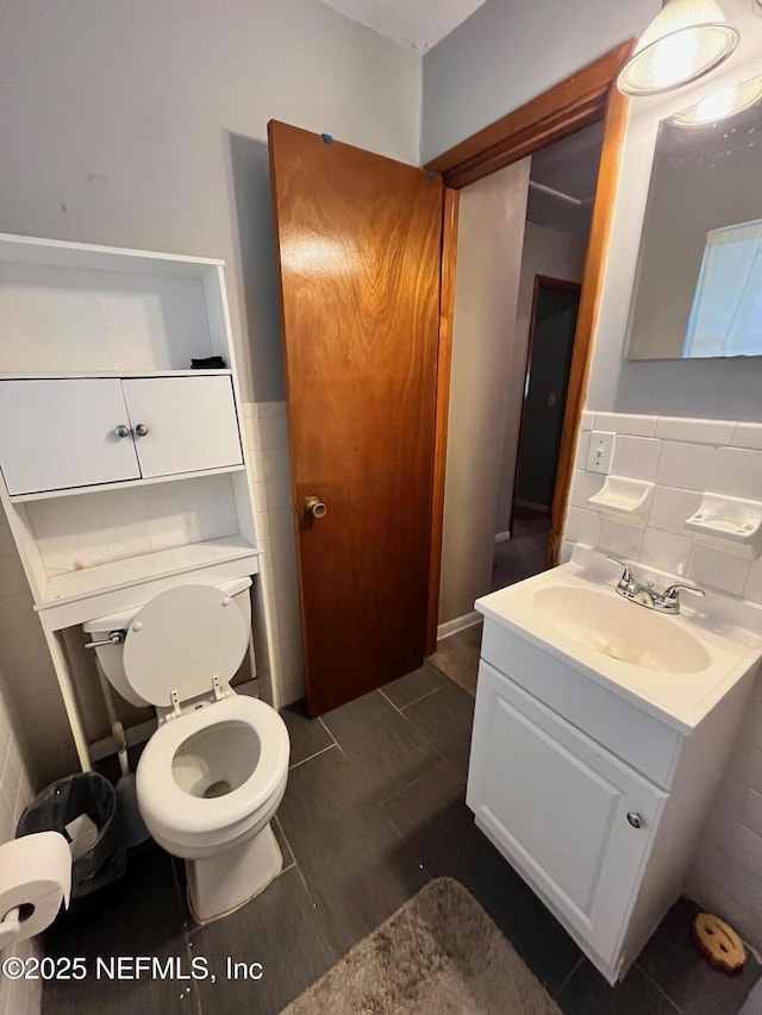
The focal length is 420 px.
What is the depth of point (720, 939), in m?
1.039
